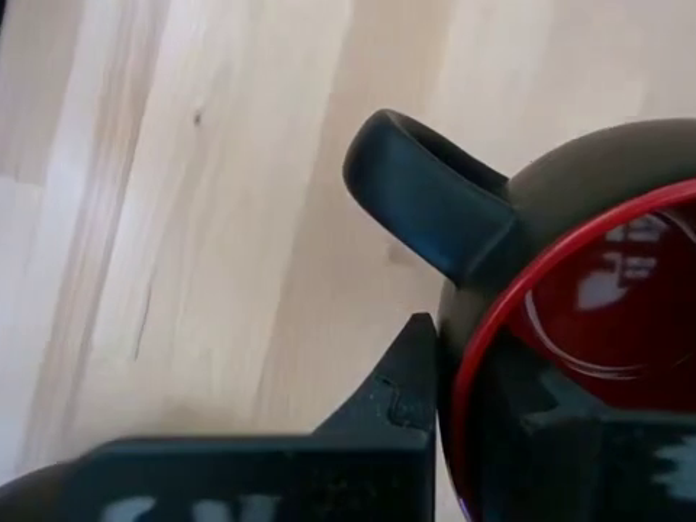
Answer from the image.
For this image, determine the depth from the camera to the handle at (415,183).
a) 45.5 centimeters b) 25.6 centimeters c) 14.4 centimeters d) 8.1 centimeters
d) 8.1 centimeters
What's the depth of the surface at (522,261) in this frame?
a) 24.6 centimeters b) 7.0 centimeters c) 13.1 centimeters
b) 7.0 centimeters
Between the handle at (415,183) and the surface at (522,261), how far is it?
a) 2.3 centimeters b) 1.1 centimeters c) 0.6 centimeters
a) 2.3 centimeters
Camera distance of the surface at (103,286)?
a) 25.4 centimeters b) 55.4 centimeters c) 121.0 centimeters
a) 25.4 centimeters
